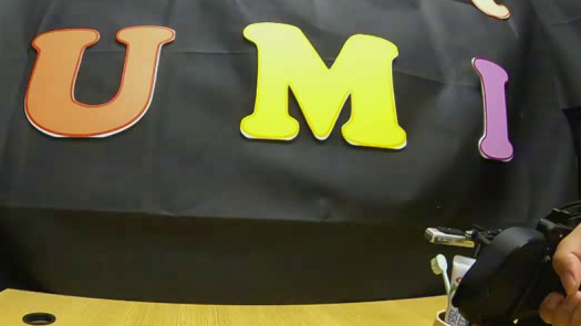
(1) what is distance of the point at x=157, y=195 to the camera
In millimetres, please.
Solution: Approximately 582 mm.
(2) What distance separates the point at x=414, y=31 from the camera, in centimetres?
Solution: Approximately 84.8 cm.
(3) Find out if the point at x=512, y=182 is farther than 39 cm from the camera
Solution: Yes.
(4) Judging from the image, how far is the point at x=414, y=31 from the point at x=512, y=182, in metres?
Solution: Approximately 0.517 m.
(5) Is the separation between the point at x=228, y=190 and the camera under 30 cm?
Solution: No.
